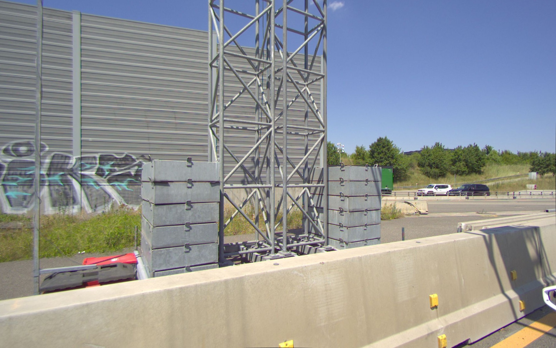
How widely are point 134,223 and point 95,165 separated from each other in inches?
129

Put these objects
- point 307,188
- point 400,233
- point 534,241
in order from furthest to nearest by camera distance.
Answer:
point 400,233 > point 307,188 > point 534,241

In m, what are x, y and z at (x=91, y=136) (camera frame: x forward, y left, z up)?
(8.71, 5.77, 1.17)

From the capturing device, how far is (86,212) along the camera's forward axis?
820 centimetres

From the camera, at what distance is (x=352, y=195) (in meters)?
4.65

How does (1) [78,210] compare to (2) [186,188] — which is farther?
(1) [78,210]

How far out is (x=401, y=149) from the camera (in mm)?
63923

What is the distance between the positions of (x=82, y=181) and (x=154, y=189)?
283 inches

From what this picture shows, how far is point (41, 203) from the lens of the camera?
8340mm

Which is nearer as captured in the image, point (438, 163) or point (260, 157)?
point (260, 157)

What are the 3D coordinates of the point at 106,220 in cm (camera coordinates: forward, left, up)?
(689, 420, -102)

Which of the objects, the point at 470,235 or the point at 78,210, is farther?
the point at 78,210

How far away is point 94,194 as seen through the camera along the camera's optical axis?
874 cm

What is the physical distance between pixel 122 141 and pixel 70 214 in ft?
8.10

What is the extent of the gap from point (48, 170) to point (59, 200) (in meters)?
1.00

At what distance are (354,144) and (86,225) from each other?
62.2m

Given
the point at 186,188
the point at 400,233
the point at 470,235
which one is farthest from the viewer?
the point at 400,233

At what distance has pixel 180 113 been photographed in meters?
9.36

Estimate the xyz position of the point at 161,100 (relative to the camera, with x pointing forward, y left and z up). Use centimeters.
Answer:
(918, 381, 233)

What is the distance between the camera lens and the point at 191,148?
371 inches

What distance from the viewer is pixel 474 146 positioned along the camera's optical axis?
249 feet

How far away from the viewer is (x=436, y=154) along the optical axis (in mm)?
68449

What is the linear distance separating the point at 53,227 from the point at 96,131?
315 cm
